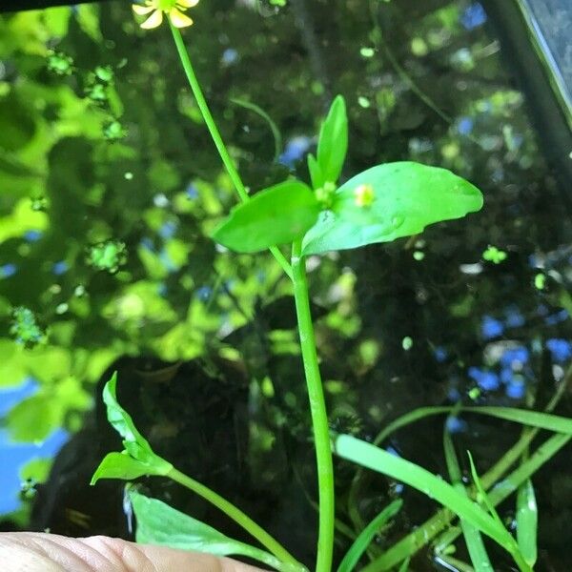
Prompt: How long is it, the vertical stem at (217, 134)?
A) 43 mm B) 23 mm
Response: A

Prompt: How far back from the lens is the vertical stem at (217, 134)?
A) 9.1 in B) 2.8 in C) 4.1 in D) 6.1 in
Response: D

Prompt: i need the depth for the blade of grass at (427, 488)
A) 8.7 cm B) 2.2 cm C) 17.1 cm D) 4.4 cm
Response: C

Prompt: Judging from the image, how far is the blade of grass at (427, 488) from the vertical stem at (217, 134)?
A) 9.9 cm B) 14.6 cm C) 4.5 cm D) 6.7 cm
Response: D

